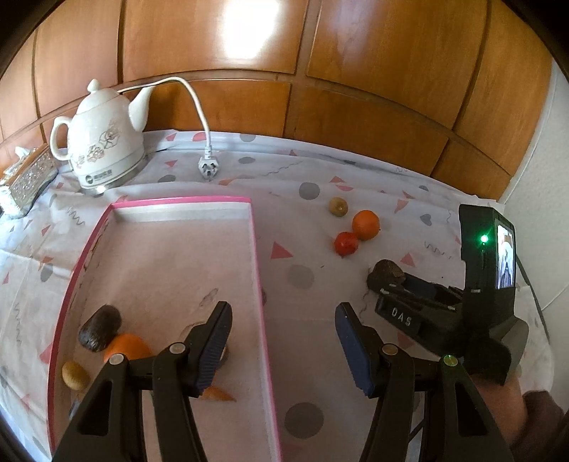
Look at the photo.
If you measured from the camera, would the carrot at (219,393) or the table at (302,284) be closer? the carrot
If you measured from the camera, would point (157,181) or point (272,142) be closer? point (157,181)
If you measured from the camera, would point (393,88) or point (95,216) be closer? point (95,216)
If you measured from the camera, would point (353,304) or point (327,214) be closer? point (353,304)
How far off is point (179,241) from whoever took this picture? A rough figure will do. 0.22 m
The carrot at (219,393) from the table at (302,284), distance? A rough figure will do. 0.13 m
